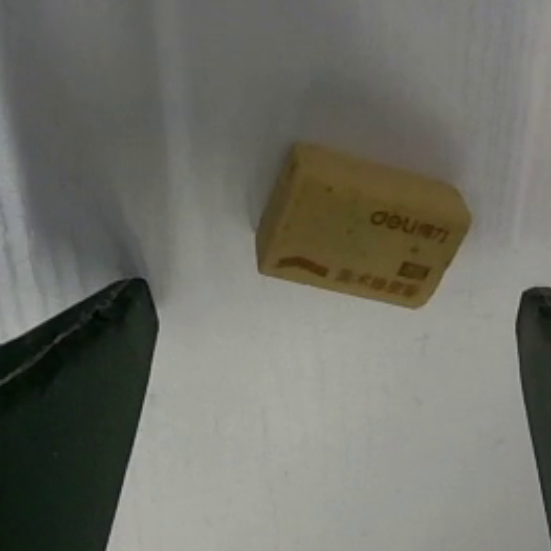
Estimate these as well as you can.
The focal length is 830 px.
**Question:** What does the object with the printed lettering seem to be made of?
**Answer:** Rubber or a similar soft material

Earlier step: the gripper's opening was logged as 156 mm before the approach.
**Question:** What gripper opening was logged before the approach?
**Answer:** The logged gripper opening was 156 mm.

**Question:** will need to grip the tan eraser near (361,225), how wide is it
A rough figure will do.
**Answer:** 24 mm

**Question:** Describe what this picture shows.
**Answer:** A tan block-shaped eraser with brown printing lies on a pale surface, with dark gripper fingers at the left and right edges.

